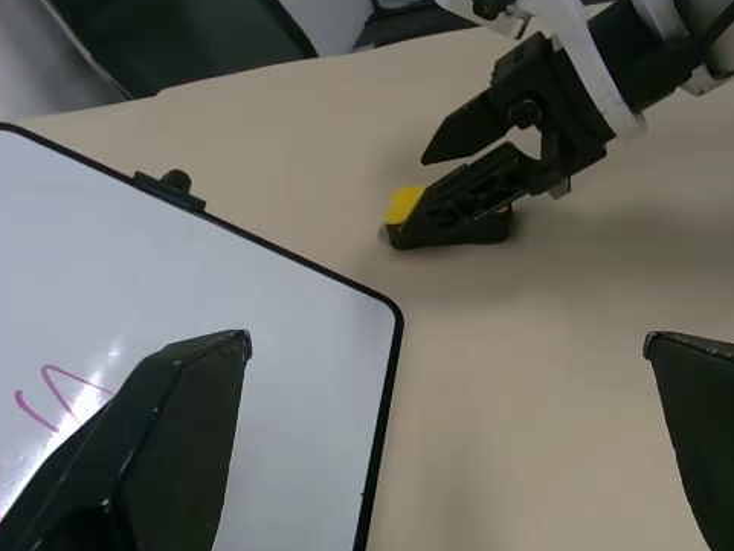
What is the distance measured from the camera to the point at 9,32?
0.86 metres

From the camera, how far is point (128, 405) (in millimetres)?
69

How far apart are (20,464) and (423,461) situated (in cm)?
13.6

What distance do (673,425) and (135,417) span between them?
7.8 centimetres

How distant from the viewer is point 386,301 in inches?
11.47

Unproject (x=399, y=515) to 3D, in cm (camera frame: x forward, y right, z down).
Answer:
(21.5, 1.2, 8.7)

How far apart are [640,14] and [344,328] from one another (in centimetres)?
18.2

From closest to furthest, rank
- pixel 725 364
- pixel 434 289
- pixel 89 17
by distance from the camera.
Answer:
pixel 725 364 → pixel 434 289 → pixel 89 17

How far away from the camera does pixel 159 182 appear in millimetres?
286

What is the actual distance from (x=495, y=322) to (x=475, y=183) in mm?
69

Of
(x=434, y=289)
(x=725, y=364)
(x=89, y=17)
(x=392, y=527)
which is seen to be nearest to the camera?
(x=725, y=364)

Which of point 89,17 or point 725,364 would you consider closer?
point 725,364

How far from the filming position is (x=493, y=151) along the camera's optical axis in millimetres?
291

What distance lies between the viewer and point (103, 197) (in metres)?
0.27

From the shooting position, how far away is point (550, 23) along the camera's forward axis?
0.804ft

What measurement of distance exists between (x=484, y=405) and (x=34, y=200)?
20.2cm

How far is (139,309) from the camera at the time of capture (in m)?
0.23

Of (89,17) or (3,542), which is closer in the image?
(3,542)

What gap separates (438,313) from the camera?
29.2 centimetres

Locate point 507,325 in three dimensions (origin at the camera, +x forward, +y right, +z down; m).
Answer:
(0.278, 0.066, 0.024)

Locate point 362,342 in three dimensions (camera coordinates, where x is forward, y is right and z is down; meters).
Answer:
(0.269, -0.002, 0.030)

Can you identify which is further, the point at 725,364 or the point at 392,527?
the point at 392,527

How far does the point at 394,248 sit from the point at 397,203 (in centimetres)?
2.6
